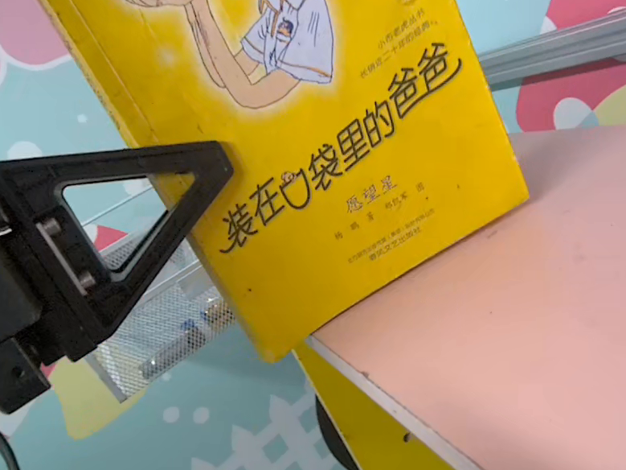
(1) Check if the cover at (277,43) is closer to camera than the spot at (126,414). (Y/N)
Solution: Y.
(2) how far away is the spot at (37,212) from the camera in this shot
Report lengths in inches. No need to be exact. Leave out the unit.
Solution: 8
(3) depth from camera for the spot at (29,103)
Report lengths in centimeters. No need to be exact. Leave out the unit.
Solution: 64
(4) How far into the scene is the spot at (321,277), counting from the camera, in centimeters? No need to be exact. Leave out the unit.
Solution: 26
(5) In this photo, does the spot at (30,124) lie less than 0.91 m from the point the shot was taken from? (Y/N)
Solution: Y.
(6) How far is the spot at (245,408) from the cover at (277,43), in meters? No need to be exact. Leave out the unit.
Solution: 0.61
